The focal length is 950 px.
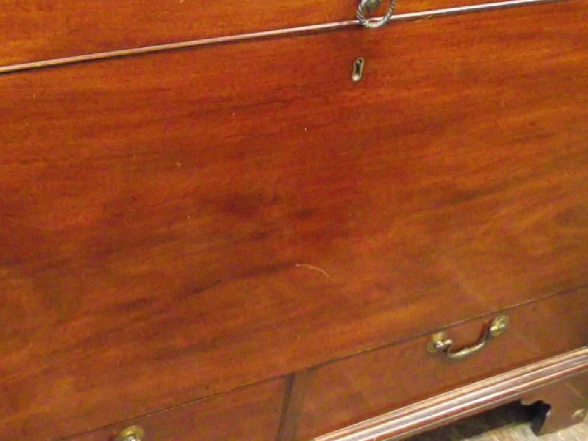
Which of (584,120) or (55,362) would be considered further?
(584,120)

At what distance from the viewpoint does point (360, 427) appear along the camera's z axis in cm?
121

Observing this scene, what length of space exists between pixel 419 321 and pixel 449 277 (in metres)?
0.07

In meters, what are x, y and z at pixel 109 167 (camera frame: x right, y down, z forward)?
(-0.15, -0.04, 0.79)

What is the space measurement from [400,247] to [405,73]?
0.70 feet

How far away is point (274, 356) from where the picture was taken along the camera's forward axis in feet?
3.38

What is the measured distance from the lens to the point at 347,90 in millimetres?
871

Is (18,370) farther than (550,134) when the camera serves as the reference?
No

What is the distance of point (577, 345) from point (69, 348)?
771 mm

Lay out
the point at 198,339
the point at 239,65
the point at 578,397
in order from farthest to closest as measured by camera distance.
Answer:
the point at 578,397, the point at 198,339, the point at 239,65

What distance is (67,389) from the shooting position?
2.96 ft

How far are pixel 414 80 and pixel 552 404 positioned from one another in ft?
2.19

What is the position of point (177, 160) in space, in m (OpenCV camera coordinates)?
(-0.10, -0.05, 0.82)

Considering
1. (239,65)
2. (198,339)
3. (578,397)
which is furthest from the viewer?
(578,397)

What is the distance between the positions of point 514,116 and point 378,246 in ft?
0.62

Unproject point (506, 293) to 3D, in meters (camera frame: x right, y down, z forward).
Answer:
(0.25, 0.09, 1.18)

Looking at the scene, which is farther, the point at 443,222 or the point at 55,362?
the point at 443,222

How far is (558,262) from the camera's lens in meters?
1.18

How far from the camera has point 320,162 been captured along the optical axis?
901 millimetres

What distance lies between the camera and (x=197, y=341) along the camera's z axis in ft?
3.14

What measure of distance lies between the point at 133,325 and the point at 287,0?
34 cm

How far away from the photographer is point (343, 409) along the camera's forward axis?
3.85 ft

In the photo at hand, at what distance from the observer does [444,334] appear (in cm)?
118
